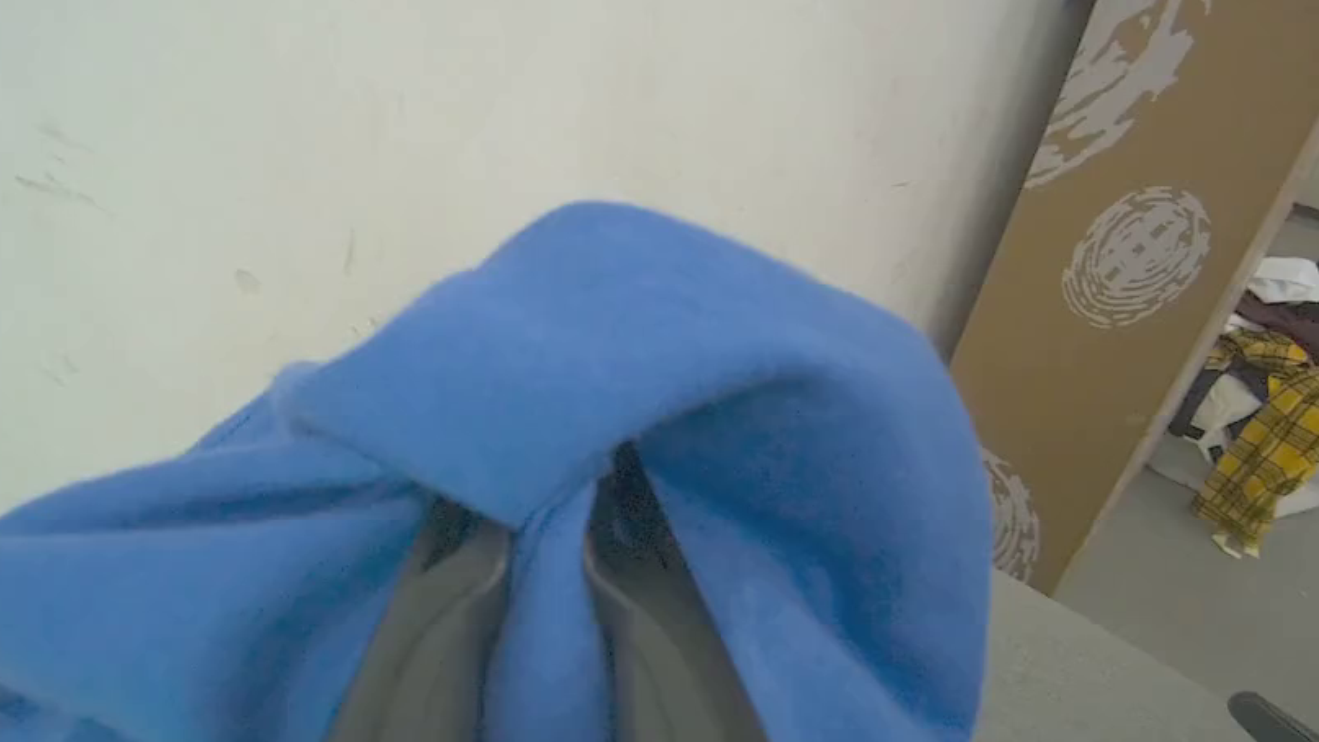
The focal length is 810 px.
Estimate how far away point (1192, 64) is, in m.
0.820
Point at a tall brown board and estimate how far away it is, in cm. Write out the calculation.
Position in the image: (1166, 169)
Opposite edges: (1045, 129), (1271, 236)
Size in pixels = √((1271 - 1045)² + (236 - 129)²) = 250 px
Physical size ≈ 25.3 cm
Depth = focal length × physical size / size in pixels = 810 × 25.3 / 250 = 82.0 cm
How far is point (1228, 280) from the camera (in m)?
0.834
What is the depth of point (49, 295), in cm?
37.3
